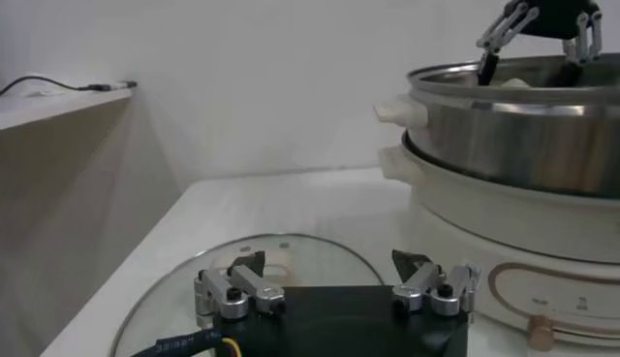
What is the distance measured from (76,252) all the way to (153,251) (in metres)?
0.507

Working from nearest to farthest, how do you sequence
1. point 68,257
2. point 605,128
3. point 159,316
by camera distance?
point 605,128, point 159,316, point 68,257

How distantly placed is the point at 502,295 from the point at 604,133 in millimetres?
153

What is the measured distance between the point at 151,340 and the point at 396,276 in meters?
0.272

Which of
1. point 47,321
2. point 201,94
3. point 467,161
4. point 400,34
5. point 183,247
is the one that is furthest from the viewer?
point 47,321

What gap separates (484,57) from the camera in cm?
37.6

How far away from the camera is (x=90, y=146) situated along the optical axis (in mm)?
697

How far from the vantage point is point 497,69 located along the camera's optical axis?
42.9cm

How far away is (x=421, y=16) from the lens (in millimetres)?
586

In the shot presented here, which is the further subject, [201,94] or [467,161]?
[201,94]

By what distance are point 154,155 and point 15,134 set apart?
0.976ft

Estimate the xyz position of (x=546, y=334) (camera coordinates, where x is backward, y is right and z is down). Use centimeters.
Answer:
(-25.7, 19.1, 12.4)

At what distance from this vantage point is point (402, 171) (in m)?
0.329

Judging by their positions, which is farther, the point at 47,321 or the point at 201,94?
the point at 47,321

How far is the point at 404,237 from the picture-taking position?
1.473 ft

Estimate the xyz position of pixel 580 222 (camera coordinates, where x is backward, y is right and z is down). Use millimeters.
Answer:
(-228, 194, 30)

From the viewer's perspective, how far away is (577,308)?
249 millimetres

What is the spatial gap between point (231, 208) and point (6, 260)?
706mm

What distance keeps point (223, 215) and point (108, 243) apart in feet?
1.450

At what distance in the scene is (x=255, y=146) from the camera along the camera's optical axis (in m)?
0.693

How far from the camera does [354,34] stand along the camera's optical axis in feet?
1.976

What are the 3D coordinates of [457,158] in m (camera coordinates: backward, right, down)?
(-0.273, 0.125, -0.020)

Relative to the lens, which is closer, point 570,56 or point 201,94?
point 570,56
